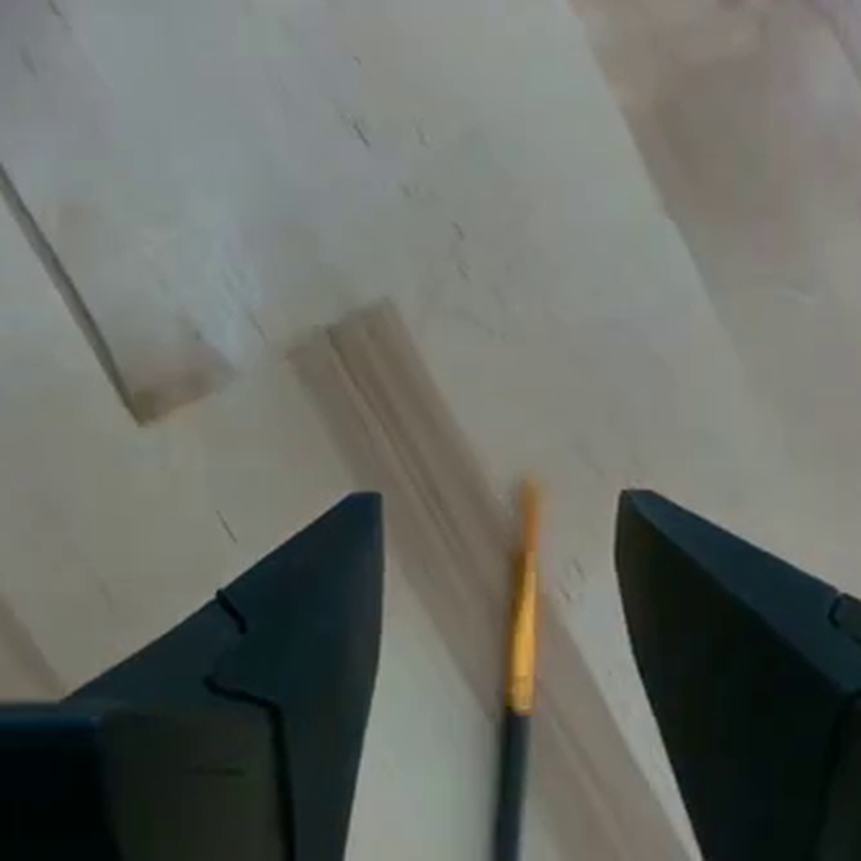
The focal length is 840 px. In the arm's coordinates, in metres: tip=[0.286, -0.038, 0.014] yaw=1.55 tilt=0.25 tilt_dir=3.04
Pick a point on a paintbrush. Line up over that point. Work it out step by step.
Paintbrush: pixel (519, 635)
Going straight down, the gripper lands at: (503, 489)
Gap right in the image ≈ 0.002 m
Gap up in the image ≈ -0.024 m
Image right, in the arm's axes = (cos(yaw), sin(yaw)) = (cos(1.55), sin(1.55)) = (0.021, 1.000)
Image up, in the arm's axes = (-sin(yaw), cos(yaw)) = (-1.000, 0.021)
Move = gap right × image right + gap up × image up = 0.002 × (0.021, 1.000) + (-0.024) × (-1.000, 0.021) = (0.024, 0.001) m
New position = tip + move = (0.286, -0.038) + (0.024, 0.001) = (0.310, -0.037) m
Length of the move = √(0.024² + 0.001²) = 0.024 m
Already lined up (within 0.02 m)? 0.024 ≥ 0.02, so no
